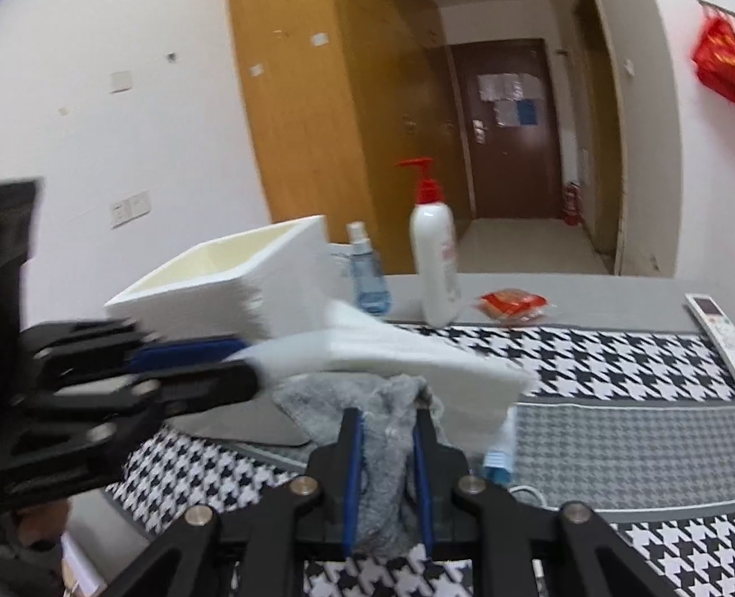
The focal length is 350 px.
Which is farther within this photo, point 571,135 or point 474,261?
point 571,135

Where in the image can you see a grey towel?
(382, 453)

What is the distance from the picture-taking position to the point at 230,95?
1395 millimetres

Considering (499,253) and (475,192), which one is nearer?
(499,253)

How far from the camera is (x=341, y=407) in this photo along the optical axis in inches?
5.13

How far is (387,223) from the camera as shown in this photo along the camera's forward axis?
5.333 ft

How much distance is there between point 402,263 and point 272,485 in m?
1.63

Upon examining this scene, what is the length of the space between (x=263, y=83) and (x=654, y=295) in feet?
5.64

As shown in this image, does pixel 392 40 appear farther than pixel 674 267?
Yes

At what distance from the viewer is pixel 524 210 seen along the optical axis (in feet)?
11.41

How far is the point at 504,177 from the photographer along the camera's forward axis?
11.218 feet

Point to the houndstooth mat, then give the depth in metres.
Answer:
[613,356], 0.289 metres

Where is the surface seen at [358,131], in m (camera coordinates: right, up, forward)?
(-0.043, 0.708, 1.359)

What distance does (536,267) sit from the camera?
2.34 metres

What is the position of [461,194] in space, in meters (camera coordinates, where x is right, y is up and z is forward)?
(0.897, 1.028, 3.207)

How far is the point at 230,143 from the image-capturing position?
4.765ft

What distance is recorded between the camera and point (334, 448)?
3.66 inches

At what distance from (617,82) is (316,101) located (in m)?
1.59

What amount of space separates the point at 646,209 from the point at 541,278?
1339mm
